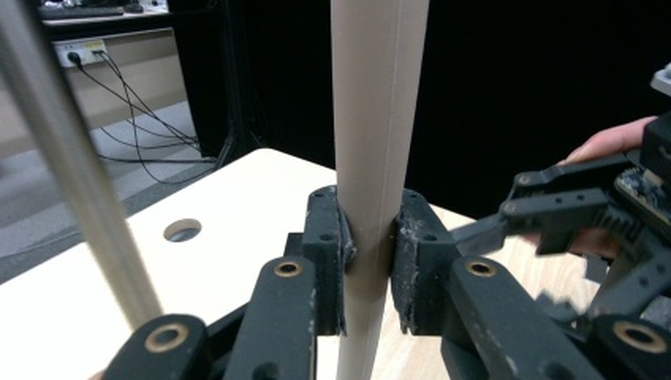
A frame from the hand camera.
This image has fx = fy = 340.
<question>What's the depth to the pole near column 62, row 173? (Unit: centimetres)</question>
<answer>13.1 cm</answer>
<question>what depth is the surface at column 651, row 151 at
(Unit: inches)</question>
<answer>5.8 in</answer>
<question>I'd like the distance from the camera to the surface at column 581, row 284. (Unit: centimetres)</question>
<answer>40.3 cm</answer>
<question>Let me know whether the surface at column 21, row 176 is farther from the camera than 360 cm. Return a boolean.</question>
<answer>false</answer>
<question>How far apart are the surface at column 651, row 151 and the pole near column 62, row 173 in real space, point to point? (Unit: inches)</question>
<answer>9.5 in</answer>
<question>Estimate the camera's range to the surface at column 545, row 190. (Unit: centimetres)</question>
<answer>18.2 cm</answer>
